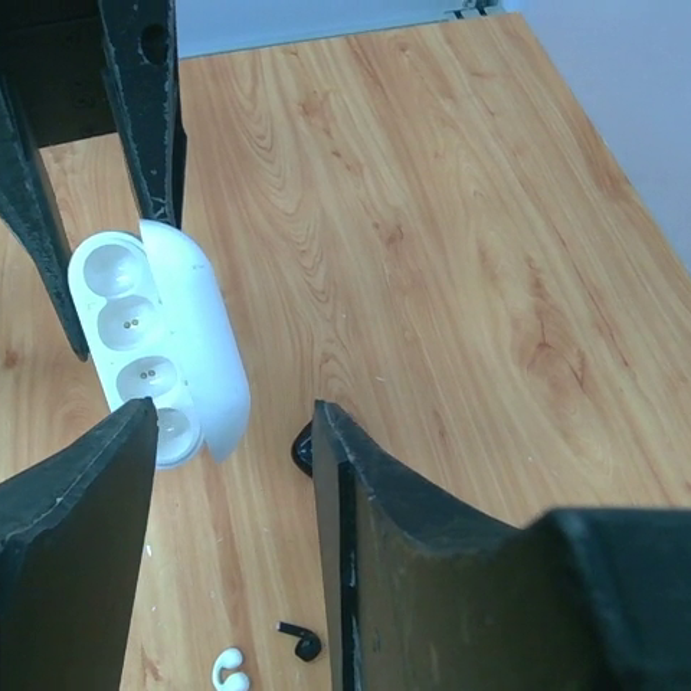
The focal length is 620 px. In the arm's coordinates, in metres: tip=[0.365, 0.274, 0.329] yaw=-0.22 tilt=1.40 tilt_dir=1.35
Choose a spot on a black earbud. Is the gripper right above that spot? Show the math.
Black earbud: at (308, 647)
Where the gripper would land: (229, 420)
Error right in the image ≈ 0.048 m
Error up in the image ≈ -0.029 m
Image right, in the arm's axes = (cos(yaw), sin(yaw)) = (cos(-0.22), sin(-0.22)) = (0.976, -0.218)
Image up, in the arm's axes = (-sin(yaw), cos(yaw)) = (0.218, 0.976)
Move = error right × image right + error up × image up = 0.048 × (0.976, -0.218) + (-0.029) × (0.218, 0.976) = (0.041, -0.039) m
New position = tip + move = (0.365, 0.274) + (0.041, -0.039) = (0.406, 0.235) m
Length of the move = √(0.041² + (-0.039)²) = 0.057 m
Lined up (within 0.02 m)? 0.057 ≥ 0.02, so no
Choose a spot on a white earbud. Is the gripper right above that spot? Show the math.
White earbud: at (232, 658)
Where the gripper would land: (229, 420)
Error right in the image ≈ -0.002 m
Error up in the image ≈ -0.036 m
Image right, in the arm's axes = (cos(yaw), sin(yaw)) = (cos(-0.22), sin(-0.22)) = (0.976, -0.218)
Image up, in the arm's axes = (-sin(yaw), cos(yaw)) = (0.218, 0.976)
Move = error right × image right + error up × image up = -0.002 × (0.976, -0.218) + (-0.036) × (0.218, 0.976) = (-0.010, -0.035) m
New position = tip + move = (0.365, 0.274) + (-0.010, -0.035) = (0.355, 0.239) m
Length of the move = √((-0.010)² + (-0.035)²) = 0.036 m
Lined up (within 0.02 m)? 0.036 ≥ 0.02, so no
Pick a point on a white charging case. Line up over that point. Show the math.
White charging case: at (144, 284)
Where the gripper would land: (229, 420)
Error right in the image ≈ -0.022 m
Error up in the image ≈ 0.034 m
Image right, in the arm's axes = (cos(yaw), sin(yaw)) = (cos(-0.22), sin(-0.22)) = (0.976, -0.218)
Image up, in the arm's axes = (-sin(yaw), cos(yaw)) = (0.218, 0.976)
Move = error right × image right + error up × image up = -0.022 × (0.976, -0.218) + 0.034 × (0.218, 0.976) = (-0.014, 0.038) m
New position = tip + move = (0.365, 0.274) + (-0.014, 0.038) = (0.351, 0.312) m
Length of the move = √((-0.014)² + 0.038²) = 0.040 m
Lined up to begin with (within 0.02 m)? 0.040 ≥ 0.02, so no
